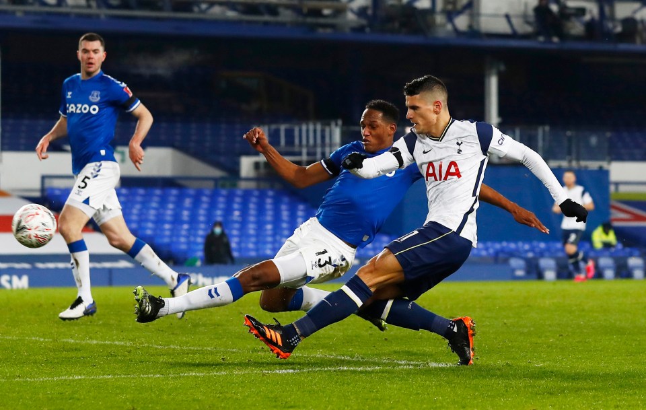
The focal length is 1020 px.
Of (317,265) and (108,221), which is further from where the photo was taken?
(108,221)

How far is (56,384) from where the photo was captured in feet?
18.5

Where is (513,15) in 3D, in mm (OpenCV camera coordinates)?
(5894, -5863, 31531)

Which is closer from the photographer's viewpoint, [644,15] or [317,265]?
[317,265]

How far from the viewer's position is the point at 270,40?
32906mm

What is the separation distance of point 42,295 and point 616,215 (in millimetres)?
19290

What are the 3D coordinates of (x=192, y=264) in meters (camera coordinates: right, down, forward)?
(-2.71, 1.25, 21.22)

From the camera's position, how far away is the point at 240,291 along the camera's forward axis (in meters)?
6.40

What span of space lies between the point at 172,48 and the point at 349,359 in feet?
87.1

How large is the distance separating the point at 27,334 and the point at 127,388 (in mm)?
3256

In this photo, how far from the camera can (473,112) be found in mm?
34062

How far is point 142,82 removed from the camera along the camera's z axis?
31875mm

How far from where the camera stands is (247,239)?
24.8 m

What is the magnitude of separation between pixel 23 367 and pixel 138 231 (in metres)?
18.0

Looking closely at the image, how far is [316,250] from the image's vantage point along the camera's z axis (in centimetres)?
671

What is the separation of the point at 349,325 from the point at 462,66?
26.6 m

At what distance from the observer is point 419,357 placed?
23.4ft

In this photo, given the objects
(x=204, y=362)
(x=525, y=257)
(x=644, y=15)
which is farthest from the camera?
(x=644, y=15)

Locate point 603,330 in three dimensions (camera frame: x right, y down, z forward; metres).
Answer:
(2.57, 1.14, 9.32)

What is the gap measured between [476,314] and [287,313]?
2083 mm

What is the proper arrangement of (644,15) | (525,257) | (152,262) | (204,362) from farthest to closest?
1. (644,15)
2. (525,257)
3. (152,262)
4. (204,362)

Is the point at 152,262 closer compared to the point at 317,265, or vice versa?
the point at 317,265

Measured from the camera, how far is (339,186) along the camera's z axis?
7082 mm
